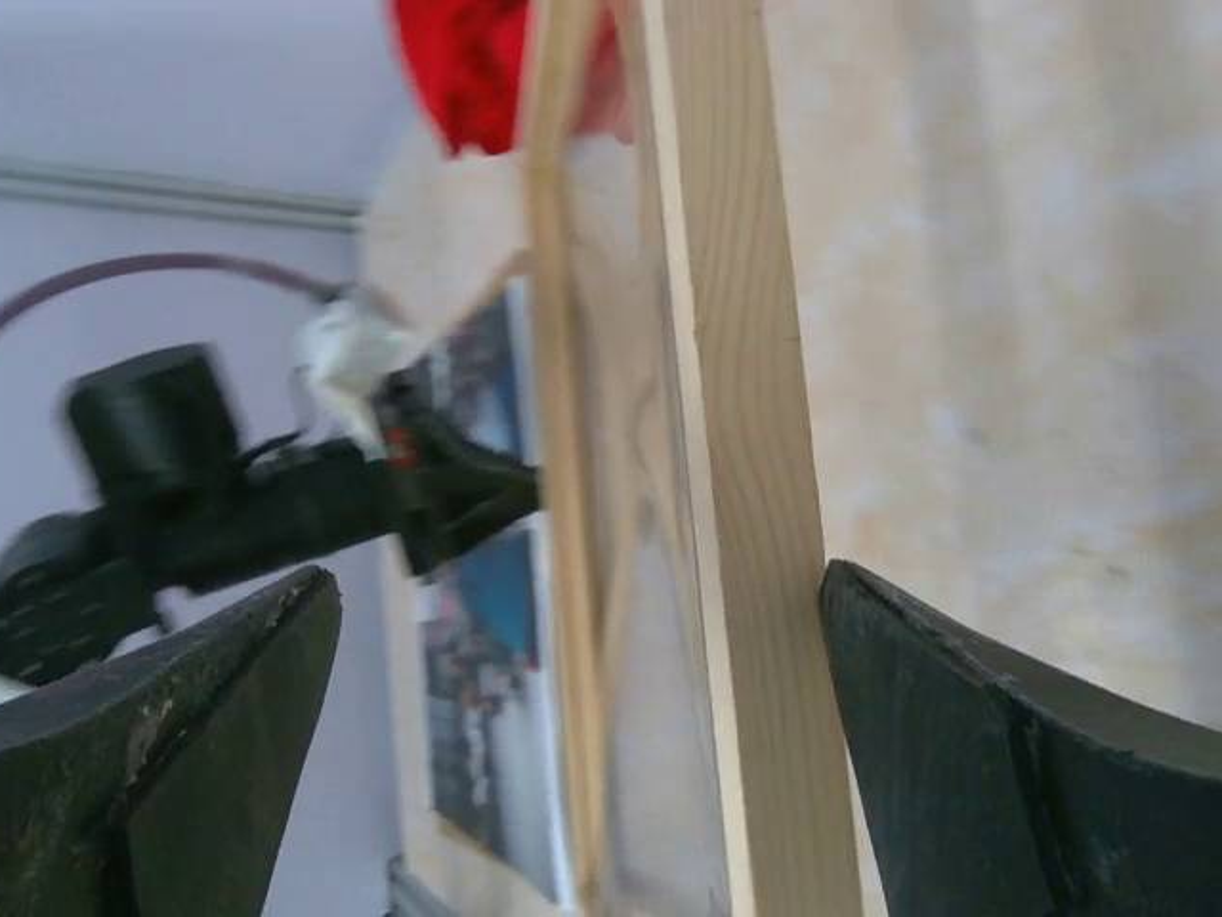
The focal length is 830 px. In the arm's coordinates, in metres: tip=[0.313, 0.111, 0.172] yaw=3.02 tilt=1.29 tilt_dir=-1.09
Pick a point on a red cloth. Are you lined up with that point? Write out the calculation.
Red cloth: pixel (461, 37)
Going straight down, the gripper lands at: (1102, 554)
Error right in the picture ≈ -0.312 m
Error up in the picture ≈ 0.280 m
Picture right, in the arm's axes = (cos(yaw), sin(yaw)) = (cos(3.02), sin(3.02)) = (-0.993, 0.121)
Picture up, in the arm's axes = (-sin(yaw), cos(yaw)) = (-0.121, -0.993)
Move = error right · picture right + error up · picture up = -0.312 · (-0.993, 0.121) + 0.280 · (-0.121, -0.993) = (0.276, -0.316) m
Goal = tip + move = (0.313, 0.111) + (0.276, -0.316) = (0.589, -0.205) m
Distance to move = √(0.276² + (-0.316)²) = 0.420 m
Lined up (within 0.02 m)? 0.420 ≥ 0.02, so no
